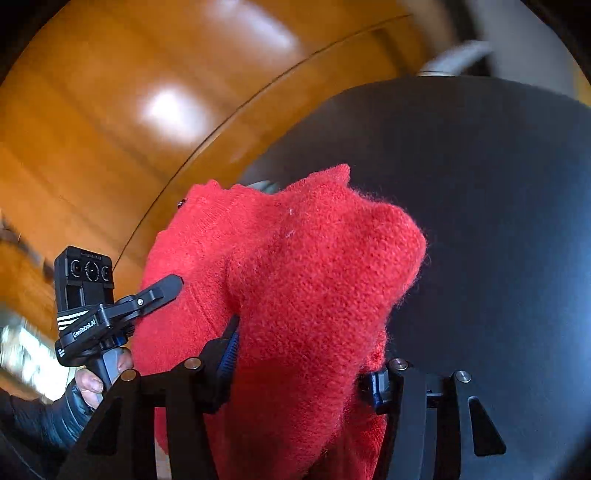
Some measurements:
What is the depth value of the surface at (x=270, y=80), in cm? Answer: The surface at (x=270, y=80) sits about 62.8 centimeters away.
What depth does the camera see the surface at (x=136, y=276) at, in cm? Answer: 82.9 centimeters or so.
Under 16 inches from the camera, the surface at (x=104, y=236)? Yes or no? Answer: No.
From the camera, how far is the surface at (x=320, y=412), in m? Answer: It's about 0.068 meters away.
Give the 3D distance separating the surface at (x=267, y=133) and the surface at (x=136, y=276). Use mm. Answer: Just about 815 millimeters.
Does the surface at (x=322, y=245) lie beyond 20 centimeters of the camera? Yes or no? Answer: No.
